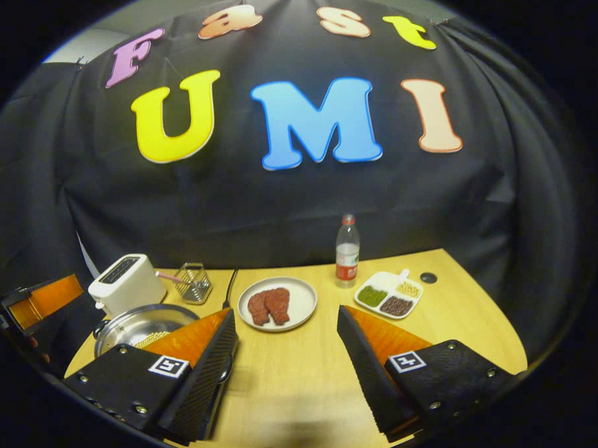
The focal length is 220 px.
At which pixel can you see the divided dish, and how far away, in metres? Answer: (389, 296), 0.47 metres
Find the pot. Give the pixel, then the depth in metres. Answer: (135, 322), 0.34 metres
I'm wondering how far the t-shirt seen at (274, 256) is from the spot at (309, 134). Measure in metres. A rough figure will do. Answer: The camera can't see the t-shirt from here.
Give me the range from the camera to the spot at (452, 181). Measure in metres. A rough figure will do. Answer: I'd estimate 0.55 metres.
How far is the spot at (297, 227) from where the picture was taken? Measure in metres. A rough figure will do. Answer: Roughly 0.63 metres from the viewpoint.
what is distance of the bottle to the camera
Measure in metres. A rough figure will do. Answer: The bottle sits about 0.52 metres away.
